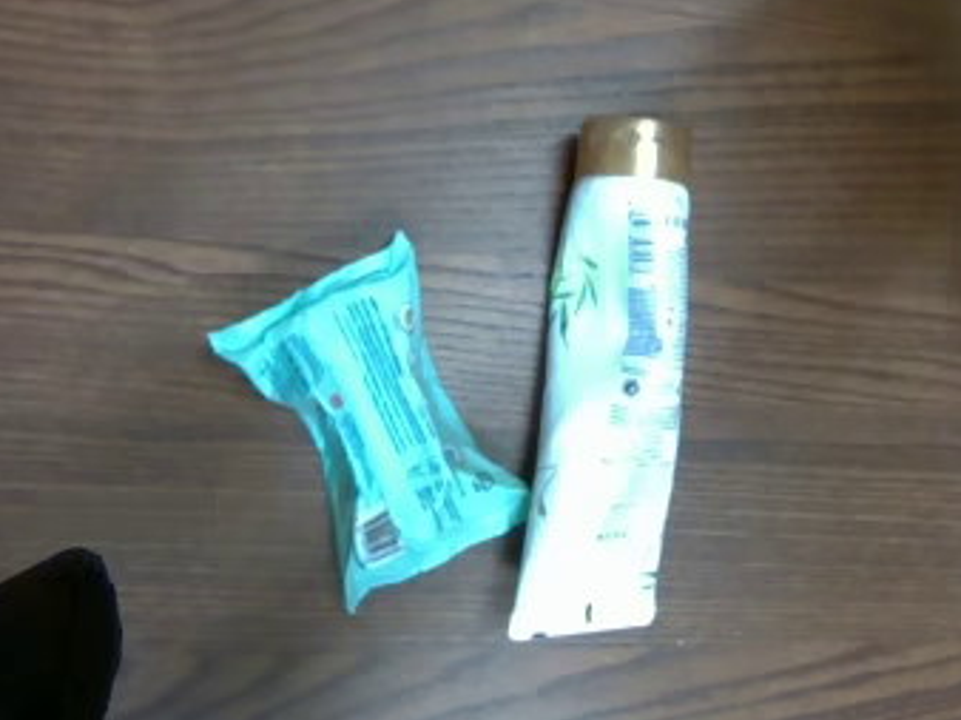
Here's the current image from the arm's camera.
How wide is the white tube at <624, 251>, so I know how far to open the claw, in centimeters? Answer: Approximately 5.4 cm.
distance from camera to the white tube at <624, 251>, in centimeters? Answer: 36.7 cm from the camera.
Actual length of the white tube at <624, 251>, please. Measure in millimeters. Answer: 209 mm.
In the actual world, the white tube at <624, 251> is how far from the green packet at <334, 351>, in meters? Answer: 0.118 m or so.
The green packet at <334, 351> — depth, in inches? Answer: I'd say 13.8 in.
